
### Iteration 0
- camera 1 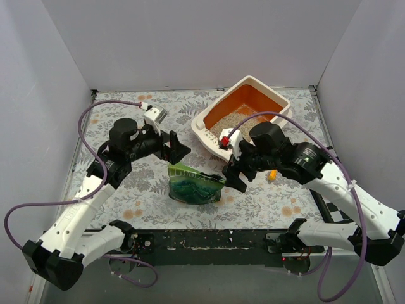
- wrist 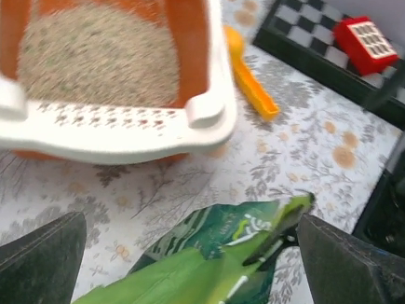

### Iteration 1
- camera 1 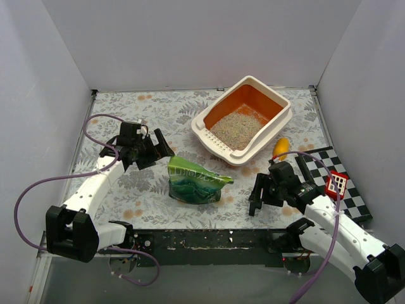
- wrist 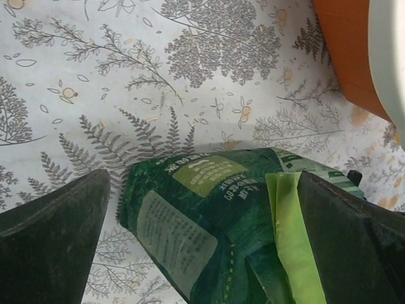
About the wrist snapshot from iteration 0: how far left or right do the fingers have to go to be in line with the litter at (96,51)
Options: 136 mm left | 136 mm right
136 mm left
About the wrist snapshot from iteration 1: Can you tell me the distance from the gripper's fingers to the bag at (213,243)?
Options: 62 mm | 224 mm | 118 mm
62 mm
